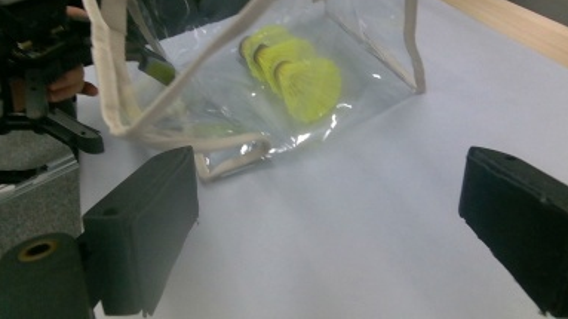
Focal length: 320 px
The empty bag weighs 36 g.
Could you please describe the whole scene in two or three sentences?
A see-through bag with beige trim lies on a pale tabletop, with a few bright yellow shuttlecocks nested together inside it. Dark gripper jaws reach in from the left and right edges of the photo. At the upper left there is some black equipment, with part of a hand beside it.
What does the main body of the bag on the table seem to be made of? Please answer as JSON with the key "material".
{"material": "plastic"}
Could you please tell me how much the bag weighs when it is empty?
The empty bag weighs 36 g.
0.04 m of clearance, enough for the shuttlecocks seen at x=297, y=74? Answer yes or no.
no
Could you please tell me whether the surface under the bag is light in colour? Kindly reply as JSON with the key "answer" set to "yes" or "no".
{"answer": "yes"}
